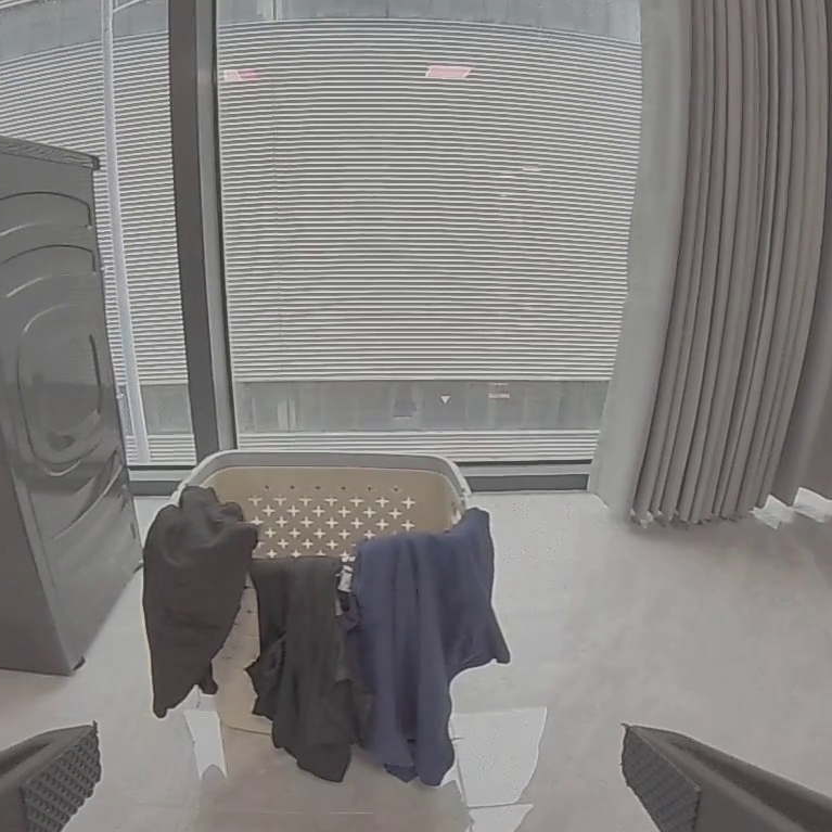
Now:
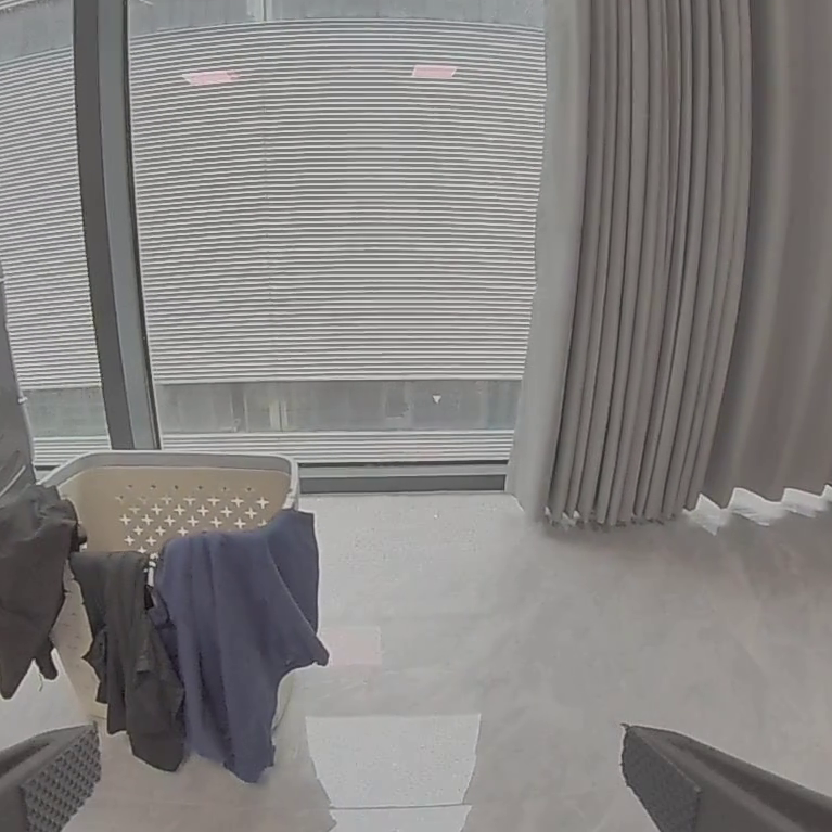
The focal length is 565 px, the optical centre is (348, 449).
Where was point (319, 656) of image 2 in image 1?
[500, 657]
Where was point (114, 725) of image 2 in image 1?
[281, 737]
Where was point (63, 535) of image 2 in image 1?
[247, 540]
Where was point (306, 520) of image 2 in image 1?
[485, 518]
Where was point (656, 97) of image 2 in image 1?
[748, 113]
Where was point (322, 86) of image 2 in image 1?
[418, 84]
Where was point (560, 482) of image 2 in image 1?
[647, 481]
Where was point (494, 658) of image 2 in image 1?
[617, 651]
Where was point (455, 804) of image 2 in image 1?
[618, 790]
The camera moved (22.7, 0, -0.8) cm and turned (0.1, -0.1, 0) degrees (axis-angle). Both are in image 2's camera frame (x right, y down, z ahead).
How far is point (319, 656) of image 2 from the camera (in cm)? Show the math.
In image 1: (500, 657)
Lens distortion: too large to triangulate
Estimated depth ≈ 67.1 cm
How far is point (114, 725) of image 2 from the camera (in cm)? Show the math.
In image 1: (281, 737)
Lens distortion: too large to triangulate
Estimated depth ≈ 67.7 cm
